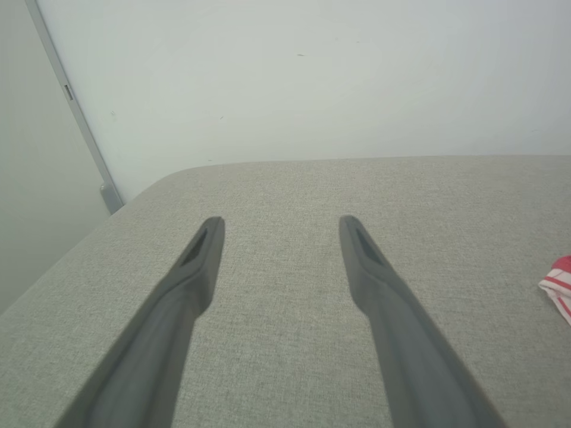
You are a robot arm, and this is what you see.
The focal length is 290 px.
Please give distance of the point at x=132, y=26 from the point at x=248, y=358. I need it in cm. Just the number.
75.8
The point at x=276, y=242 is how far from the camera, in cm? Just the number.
32.1
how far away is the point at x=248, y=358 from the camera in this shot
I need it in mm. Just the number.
221
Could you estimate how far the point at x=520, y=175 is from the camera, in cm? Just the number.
37.6
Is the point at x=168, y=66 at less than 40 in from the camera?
yes
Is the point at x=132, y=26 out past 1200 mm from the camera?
no
